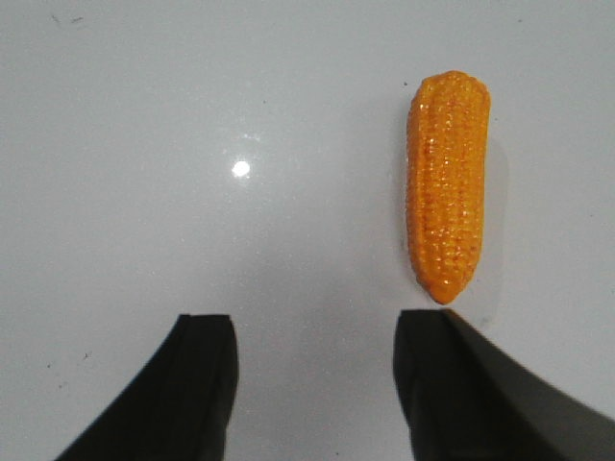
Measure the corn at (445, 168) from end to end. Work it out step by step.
True span ≈ 13.5 cm
Endpoints: (437, 301), (451, 71)
Apparent span = √((451 − 437)² + (301 − 71)²) = 230 px
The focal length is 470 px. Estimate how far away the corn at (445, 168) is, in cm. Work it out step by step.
Distance from the camera = focal length × true span ÷ apparent span = 470 × 13.5 ÷ 230 = 27.6 cm
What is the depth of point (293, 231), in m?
0.300
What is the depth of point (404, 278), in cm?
27.9
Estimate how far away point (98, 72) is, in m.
0.375
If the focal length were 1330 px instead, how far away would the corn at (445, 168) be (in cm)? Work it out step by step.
Distance from the camera = focal length × true span ÷ apparent span = 1330 × 13.5 ÷ 230 = 78.1 cm
